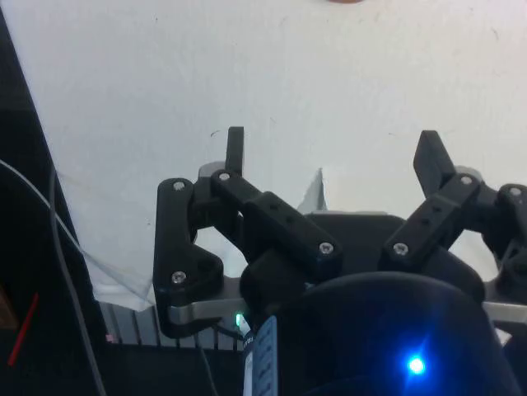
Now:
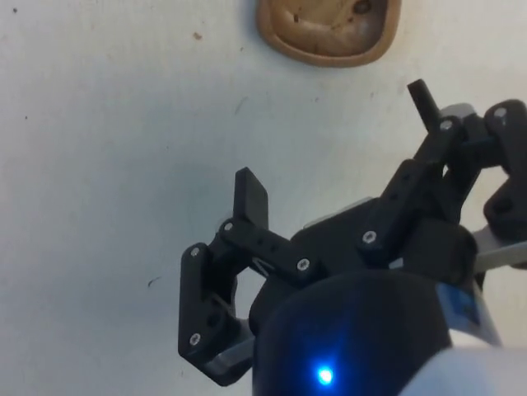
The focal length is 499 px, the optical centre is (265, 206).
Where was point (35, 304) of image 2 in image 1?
[138, 144]
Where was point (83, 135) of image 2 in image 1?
[188, 32]
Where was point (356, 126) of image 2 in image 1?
[350, 38]
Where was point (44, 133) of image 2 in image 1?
[166, 29]
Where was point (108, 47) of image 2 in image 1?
out of view
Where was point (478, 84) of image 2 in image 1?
[422, 17]
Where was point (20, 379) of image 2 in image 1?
[116, 199]
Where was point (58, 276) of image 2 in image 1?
[156, 125]
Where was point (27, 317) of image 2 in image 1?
[131, 152]
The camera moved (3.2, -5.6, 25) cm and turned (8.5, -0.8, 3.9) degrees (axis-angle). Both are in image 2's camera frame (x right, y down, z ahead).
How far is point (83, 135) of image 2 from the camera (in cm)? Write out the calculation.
Match in image 1: (188, 32)
Lens distortion: small
With the camera's turn undone = (188, 32) rotated by (-8.5, 0.8, -3.9) degrees = (189, 117)
Parallax in x = 189 - 83 = 106 px
Pixels from centre = 189 - 265 = -76 px
Depth = (focal length · move right - pixels from centre · move ahead) / parallax = (499 · 3.2 - (-76) · 25) / 106 = (1596.8 - (-1900)) / 106 = 3496.8 / 106 = 33.0 cm
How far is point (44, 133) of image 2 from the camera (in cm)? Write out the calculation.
Match in image 1: (166, 29)
Lens distortion: small
With the camera's turn undone = (166, 29) rotated by (-8.5, 0.8, -3.9) degrees = (168, 116)
Parallax in x = 168 - 44 = 124 px
Pixels from centre = 168 - 265 = -97 px
Depth = (focal length · move right - pixels from centre · move ahead) / parallax = (499 · 3.2 - (-97) · 25) / 124 = (1596.8 - (-2425)) / 124 = 4021.8 / 124 = 32.4 cm
